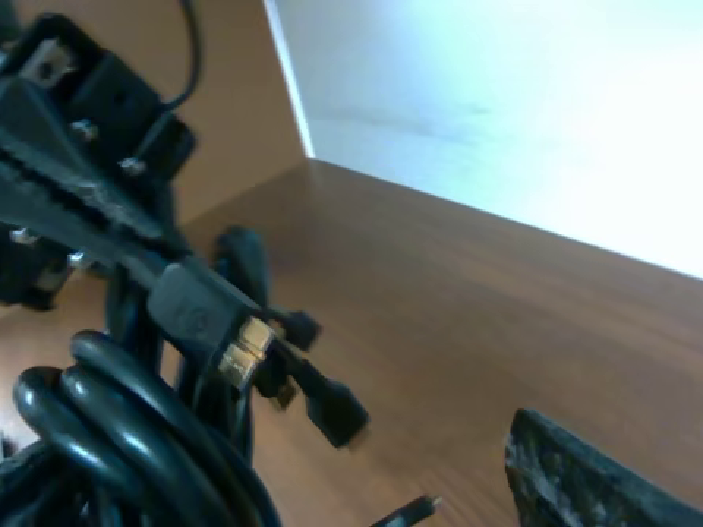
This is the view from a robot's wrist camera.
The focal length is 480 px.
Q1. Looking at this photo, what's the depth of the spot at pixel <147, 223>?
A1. The depth is 12.7 centimetres.

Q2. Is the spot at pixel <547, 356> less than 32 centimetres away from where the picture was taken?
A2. No.

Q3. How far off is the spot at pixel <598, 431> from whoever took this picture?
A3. Maybe 45.0 centimetres.

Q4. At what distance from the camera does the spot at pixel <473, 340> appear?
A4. Looks like 57.1 centimetres.

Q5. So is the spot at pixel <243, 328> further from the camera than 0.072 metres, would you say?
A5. Yes.

